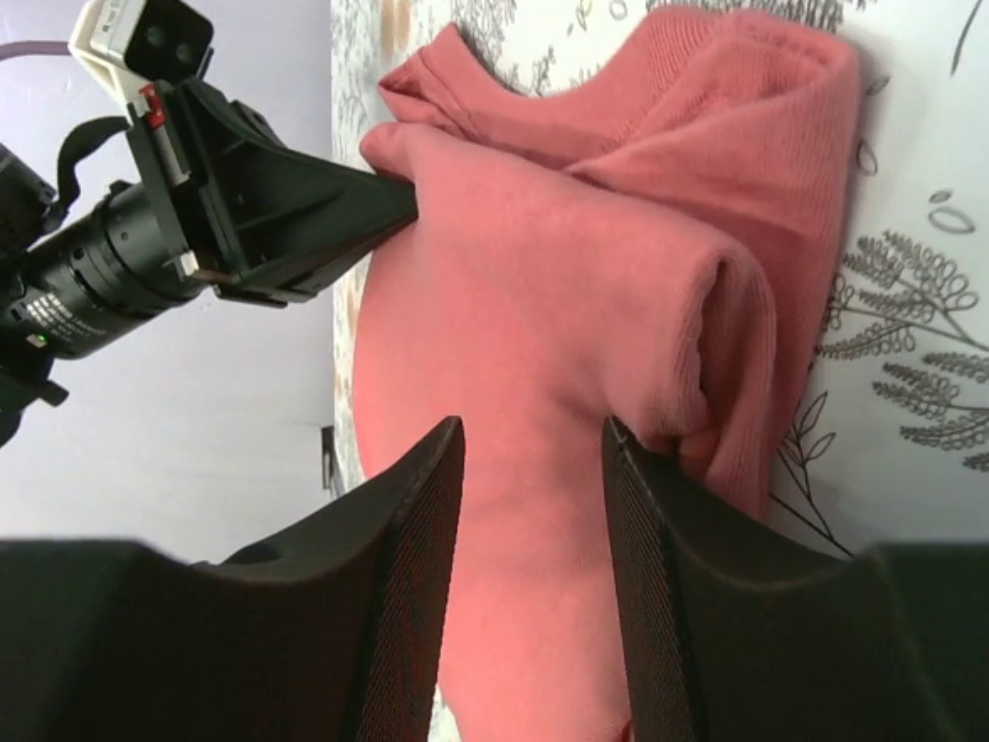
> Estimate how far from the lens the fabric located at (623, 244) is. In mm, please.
117
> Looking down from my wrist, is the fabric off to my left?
No
